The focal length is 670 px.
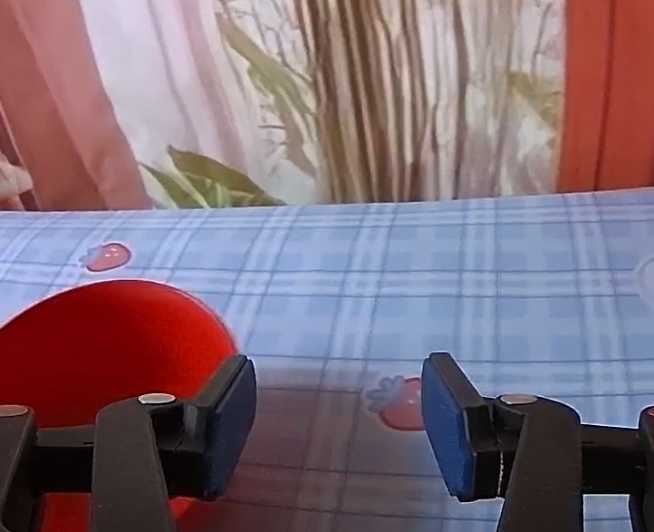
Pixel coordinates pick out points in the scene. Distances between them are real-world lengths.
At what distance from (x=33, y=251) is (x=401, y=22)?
0.25 metres

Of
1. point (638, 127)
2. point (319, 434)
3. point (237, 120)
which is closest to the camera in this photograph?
point (319, 434)

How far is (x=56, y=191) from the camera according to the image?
1.766 ft

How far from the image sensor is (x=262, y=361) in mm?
294

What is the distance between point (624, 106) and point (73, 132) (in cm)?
38.4

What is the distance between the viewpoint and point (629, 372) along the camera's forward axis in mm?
254

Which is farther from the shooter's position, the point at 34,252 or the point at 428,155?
the point at 428,155

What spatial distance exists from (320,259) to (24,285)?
16.8 centimetres

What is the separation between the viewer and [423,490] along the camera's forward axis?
9.34 inches

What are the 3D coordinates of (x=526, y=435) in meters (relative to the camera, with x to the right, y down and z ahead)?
(0.026, 0.022, 0.084)

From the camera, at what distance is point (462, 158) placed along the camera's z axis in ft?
1.35

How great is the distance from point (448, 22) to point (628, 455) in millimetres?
310

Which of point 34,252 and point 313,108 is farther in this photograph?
point 313,108

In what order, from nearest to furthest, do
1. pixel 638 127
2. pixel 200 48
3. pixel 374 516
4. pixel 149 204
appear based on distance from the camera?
pixel 374 516 → pixel 638 127 → pixel 200 48 → pixel 149 204

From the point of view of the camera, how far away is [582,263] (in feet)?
0.99

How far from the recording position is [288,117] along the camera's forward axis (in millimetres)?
427

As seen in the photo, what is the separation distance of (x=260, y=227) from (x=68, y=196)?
25.5cm

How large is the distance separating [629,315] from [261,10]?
0.26 m

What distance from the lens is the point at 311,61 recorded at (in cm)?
39.1

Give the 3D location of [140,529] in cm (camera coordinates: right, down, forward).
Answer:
(-1.9, 2.7, 6.5)

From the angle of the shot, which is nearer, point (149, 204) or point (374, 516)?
point (374, 516)

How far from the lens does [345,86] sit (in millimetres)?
401

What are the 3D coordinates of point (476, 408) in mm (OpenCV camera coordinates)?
(22, 21, 98)
